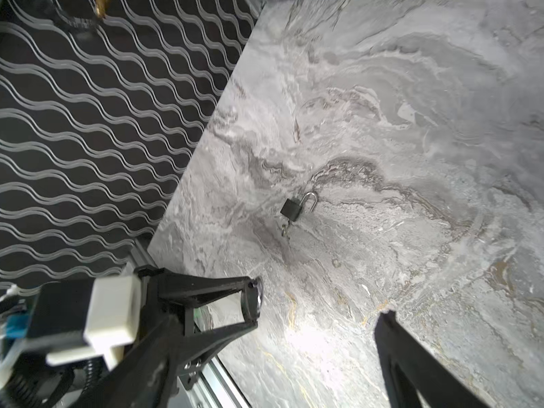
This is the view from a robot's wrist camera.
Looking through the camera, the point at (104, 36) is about 0.464 meters away.
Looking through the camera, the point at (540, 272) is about 0.223 meters away.
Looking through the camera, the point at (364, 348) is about 0.293 meters away.
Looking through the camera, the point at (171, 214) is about 0.607 meters away.
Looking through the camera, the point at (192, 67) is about 0.600 meters away.
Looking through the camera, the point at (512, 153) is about 0.254 meters away.
